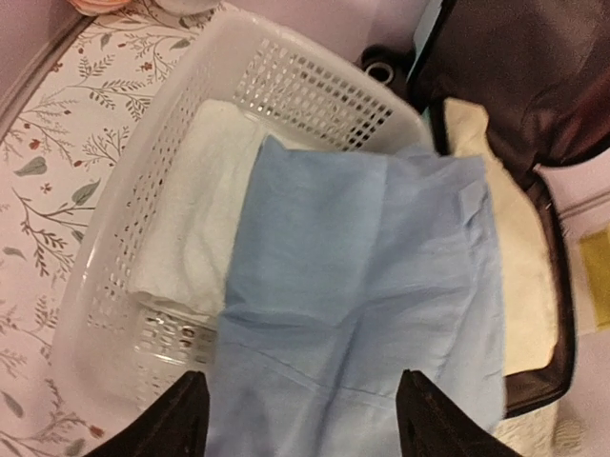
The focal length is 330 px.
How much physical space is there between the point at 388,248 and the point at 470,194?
85 millimetres

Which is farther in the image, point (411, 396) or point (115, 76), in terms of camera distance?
point (115, 76)

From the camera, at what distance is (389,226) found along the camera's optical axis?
0.26m

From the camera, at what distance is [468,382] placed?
0.20m

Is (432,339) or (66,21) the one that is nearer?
(432,339)

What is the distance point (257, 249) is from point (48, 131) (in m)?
0.23

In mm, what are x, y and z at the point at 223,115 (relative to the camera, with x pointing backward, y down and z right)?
(-271, -96, -70)

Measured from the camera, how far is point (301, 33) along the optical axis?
456 millimetres

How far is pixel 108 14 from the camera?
30.2 centimetres

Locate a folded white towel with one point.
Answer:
(200, 201)

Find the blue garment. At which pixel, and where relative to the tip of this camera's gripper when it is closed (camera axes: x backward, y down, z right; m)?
[362, 276], offset (-0.156, -0.011, 0.047)

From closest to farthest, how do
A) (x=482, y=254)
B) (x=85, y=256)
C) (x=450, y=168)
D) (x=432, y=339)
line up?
(x=85, y=256), (x=432, y=339), (x=482, y=254), (x=450, y=168)

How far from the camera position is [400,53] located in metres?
0.46

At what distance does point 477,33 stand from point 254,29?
1.004 feet

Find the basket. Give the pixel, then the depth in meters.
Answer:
(124,238), 0.176 meters

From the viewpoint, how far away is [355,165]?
0.29 meters

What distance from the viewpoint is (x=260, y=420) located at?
0.547 ft

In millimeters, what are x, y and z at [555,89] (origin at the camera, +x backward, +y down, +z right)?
(-393, -223, 420)

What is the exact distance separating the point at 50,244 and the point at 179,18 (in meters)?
0.33

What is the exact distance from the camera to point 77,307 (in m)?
0.13
